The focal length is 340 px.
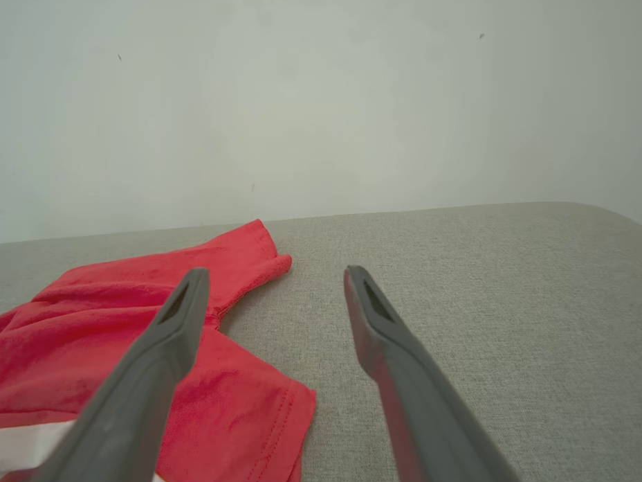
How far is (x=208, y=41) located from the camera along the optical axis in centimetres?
54.9

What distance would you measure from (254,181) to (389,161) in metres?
0.249

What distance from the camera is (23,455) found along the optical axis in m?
0.150

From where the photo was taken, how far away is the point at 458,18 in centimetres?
53.8

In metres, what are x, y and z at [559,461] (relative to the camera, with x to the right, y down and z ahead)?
(0.122, 0.112, 0.168)

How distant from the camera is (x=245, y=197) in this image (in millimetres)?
654

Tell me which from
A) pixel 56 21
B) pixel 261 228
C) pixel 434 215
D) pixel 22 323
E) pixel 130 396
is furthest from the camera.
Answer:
pixel 56 21

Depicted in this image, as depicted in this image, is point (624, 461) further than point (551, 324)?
No

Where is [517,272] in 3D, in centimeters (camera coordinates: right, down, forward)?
(17.4, 2.9, 31.2)

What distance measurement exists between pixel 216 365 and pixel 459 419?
161 millimetres

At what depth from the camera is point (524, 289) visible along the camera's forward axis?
28.9 cm

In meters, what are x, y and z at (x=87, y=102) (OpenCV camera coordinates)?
(-0.422, -0.253, 0.584)

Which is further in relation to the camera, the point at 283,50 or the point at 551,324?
the point at 283,50

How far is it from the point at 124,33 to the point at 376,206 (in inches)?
20.52

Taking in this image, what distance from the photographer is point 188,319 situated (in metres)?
0.084

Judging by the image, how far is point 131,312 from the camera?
223mm

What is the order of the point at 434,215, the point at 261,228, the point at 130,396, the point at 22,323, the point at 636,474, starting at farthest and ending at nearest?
the point at 434,215 > the point at 261,228 > the point at 22,323 > the point at 636,474 > the point at 130,396

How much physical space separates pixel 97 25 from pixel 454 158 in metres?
0.643

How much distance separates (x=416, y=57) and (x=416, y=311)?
454mm

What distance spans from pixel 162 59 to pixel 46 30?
20.8 centimetres

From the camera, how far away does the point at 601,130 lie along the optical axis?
1.950 ft

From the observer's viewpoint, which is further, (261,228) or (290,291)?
(261,228)

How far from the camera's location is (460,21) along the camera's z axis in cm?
54.0
